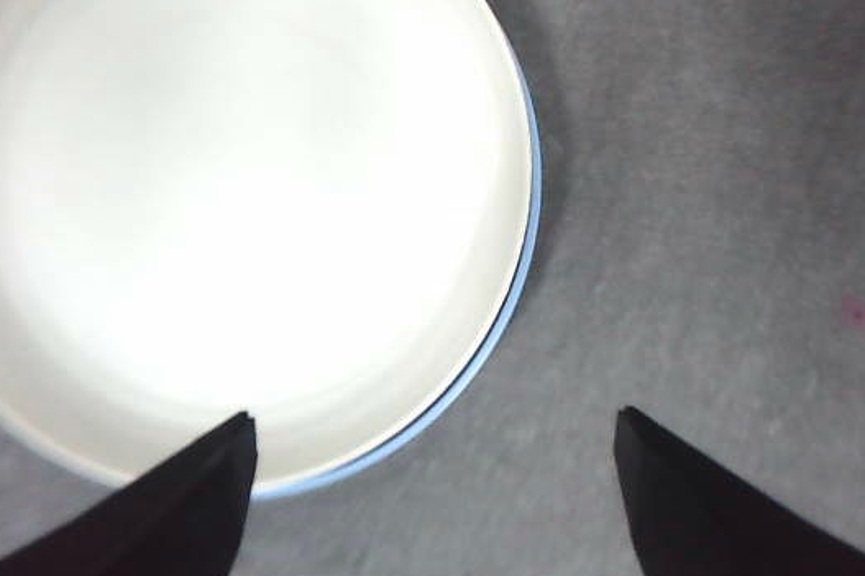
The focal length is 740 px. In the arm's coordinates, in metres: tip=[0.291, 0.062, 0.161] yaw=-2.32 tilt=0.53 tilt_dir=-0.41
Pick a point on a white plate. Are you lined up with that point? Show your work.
White plate: pixel (210, 179)
Where the gripper would land: (508, 392)
Offset right in the image ~ -0.106 m
Offset up in the image ~ 0.073 m
Image right, in the arm's axes = (cos(yaw), sin(yaw)) = (cos(-2.32), sin(-2.32)) = (-0.681, -0.732)
Image up, in the arm's axes = (-sin(yaw), cos(yaw)) = (0.732, -0.681)
Move = offset right * image right + offset up * image up = -0.106 * (-0.681, -0.732) + 0.073 * (0.732, -0.681) = (0.126, 0.028) m
Goal = tip + move = (0.291, 0.062) + (0.126, 0.028) = (0.417, 0.090) m
Distance to move = sqrt(0.126**2 + 0.028**2) = 0.129 m
Lined up (within 0.02 m)? 0.129 >= 0.02, so no
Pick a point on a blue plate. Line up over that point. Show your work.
Blue plate: pixel (526, 210)
Where the gripper would land: (508, 392)
Offset right in the image ~ 0.007 m
Offset up in the image ~ 0.058 m
Image right, in the arm's axes = (cos(yaw), sin(yaw)) = (cos(-2.32), sin(-2.32)) = (-0.681, -0.732)
Image up, in the arm's axes = (-sin(yaw), cos(yaw)) = (0.732, -0.681)
Move = offset right * image right + offset up * image up = 0.007 * (-0.681, -0.732) + 0.058 * (0.732, -0.681) = (0.038, -0.045) m
Goal = tip + move = (0.291, 0.062) + (0.038, -0.045) = (0.329, 0.017) m
Distance to move = sqrt(0.038**2 + (-0.045)**2) = 0.059 m
Lined up to begin with (within 0.02 m)? 0.059 >= 0.02, so no
